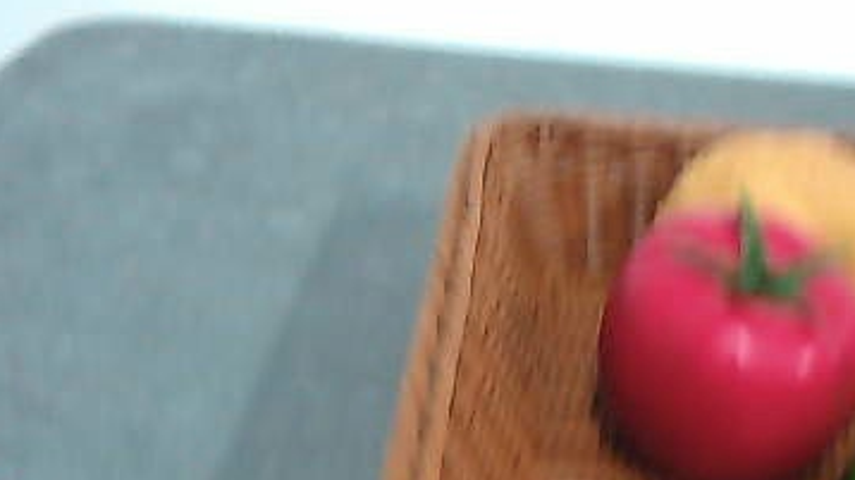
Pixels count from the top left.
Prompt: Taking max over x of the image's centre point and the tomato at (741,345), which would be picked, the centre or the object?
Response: the object

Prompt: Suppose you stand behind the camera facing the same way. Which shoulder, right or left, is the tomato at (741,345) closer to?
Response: right

